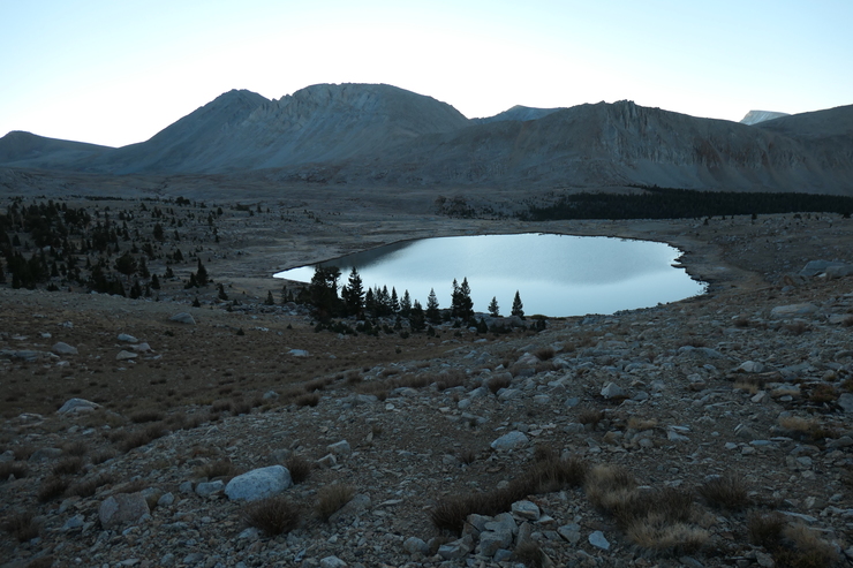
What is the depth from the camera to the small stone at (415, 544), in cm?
392.2
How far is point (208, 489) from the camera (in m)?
4.737
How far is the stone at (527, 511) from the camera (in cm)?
437.6
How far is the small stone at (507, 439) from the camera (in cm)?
570.0
